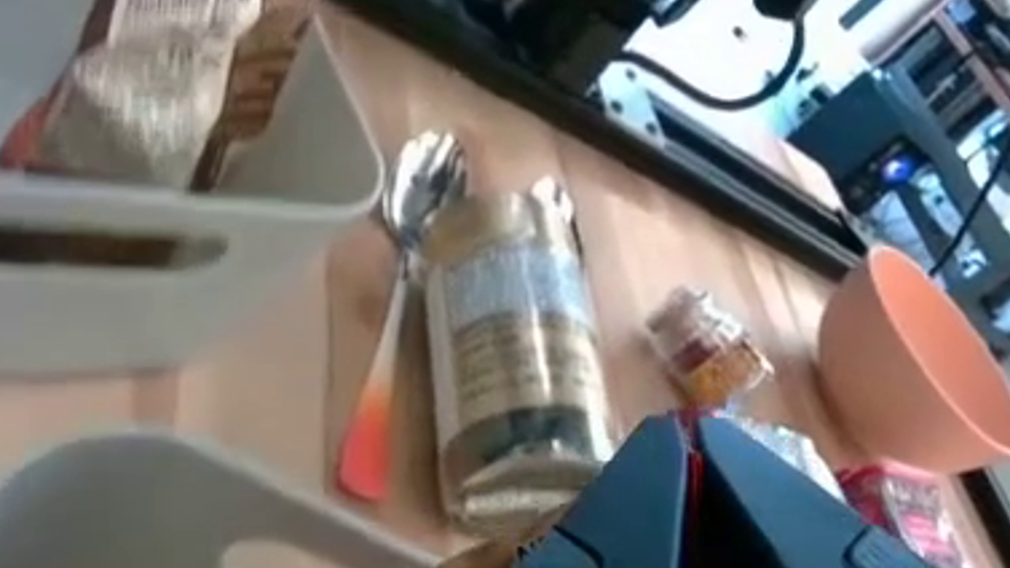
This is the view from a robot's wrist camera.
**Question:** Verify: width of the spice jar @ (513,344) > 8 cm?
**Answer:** no

